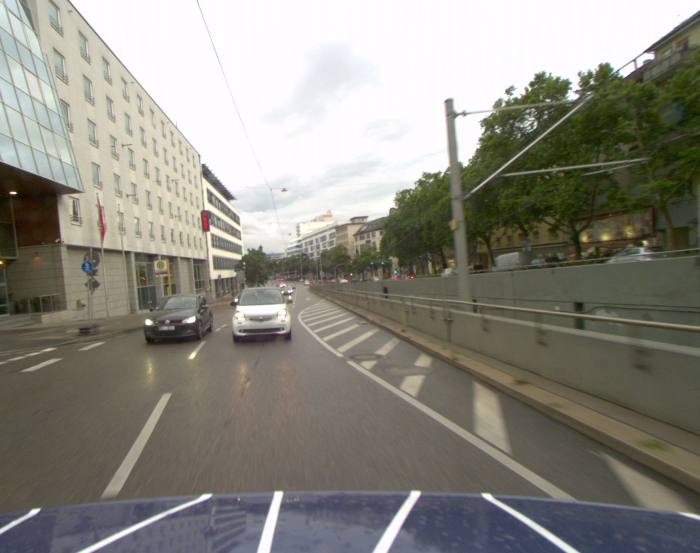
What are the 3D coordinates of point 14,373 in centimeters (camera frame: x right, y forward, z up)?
(-730, 757, -209)

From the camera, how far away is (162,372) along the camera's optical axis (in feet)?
25.2

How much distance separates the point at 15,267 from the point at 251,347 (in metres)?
18.0

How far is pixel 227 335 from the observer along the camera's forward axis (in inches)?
528

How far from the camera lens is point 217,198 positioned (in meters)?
66.6

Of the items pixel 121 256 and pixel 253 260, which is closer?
pixel 121 256

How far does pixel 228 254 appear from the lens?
72597mm

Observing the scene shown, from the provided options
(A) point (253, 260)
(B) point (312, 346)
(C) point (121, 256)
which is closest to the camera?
(B) point (312, 346)

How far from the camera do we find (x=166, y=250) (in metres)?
37.4

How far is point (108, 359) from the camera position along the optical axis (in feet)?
30.2

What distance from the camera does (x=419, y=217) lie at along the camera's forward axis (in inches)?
2816

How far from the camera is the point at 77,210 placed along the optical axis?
21774 millimetres

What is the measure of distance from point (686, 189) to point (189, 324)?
120ft

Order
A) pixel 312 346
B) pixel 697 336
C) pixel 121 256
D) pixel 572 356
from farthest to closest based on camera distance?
1. pixel 121 256
2. pixel 697 336
3. pixel 312 346
4. pixel 572 356

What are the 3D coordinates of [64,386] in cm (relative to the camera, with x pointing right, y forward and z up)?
(-519, 649, -200)

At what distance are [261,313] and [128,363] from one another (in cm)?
371

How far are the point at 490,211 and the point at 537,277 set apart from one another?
87.0ft

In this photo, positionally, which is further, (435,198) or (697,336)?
(435,198)

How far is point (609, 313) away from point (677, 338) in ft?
8.91

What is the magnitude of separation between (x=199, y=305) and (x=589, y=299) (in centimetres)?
1507

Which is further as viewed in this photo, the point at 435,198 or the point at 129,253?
the point at 435,198

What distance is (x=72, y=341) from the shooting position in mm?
11488

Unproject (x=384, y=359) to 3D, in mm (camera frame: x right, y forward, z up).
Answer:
(610, 8799, -1770)
